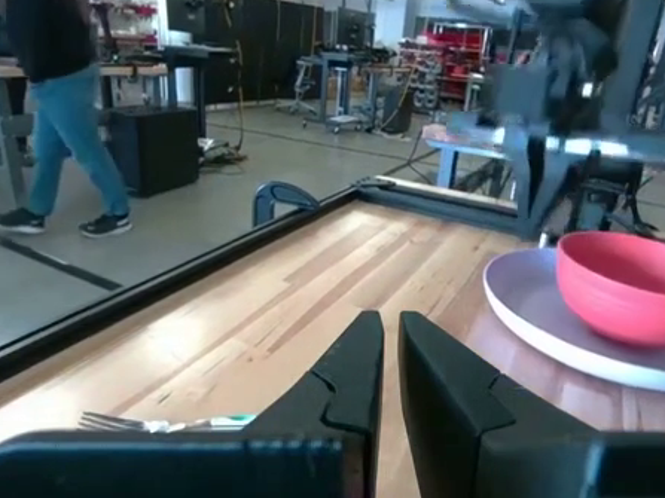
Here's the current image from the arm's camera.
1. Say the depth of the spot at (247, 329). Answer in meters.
Roughly 0.44 meters.
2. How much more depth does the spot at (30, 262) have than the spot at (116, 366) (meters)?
Close to 1.86 meters.
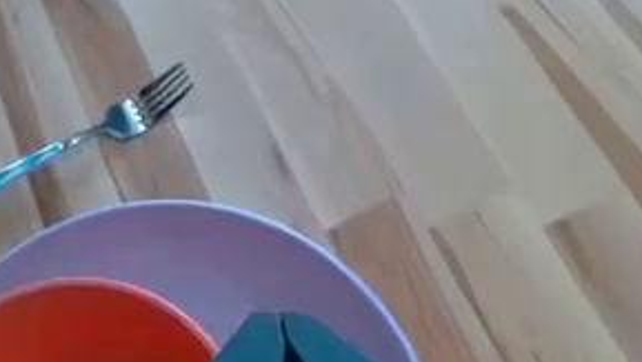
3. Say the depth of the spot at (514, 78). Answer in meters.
Roughly 0.39 meters.
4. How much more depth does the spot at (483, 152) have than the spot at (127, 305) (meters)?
Close to 0.10 meters.
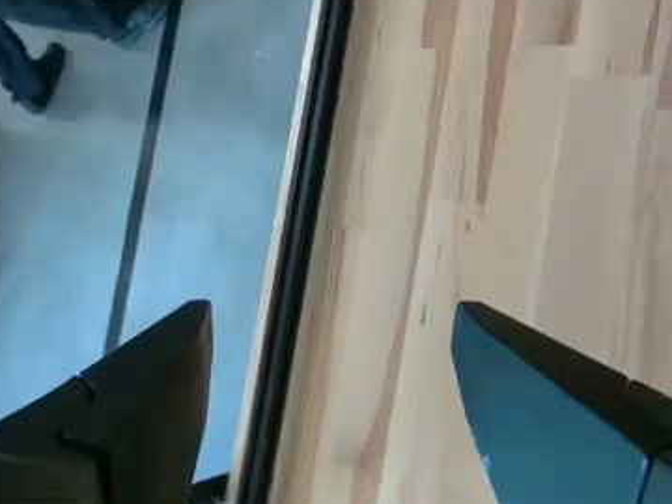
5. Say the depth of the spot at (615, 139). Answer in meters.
Roughly 0.39 meters.
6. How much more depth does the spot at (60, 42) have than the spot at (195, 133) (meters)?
Close to 0.44 meters.
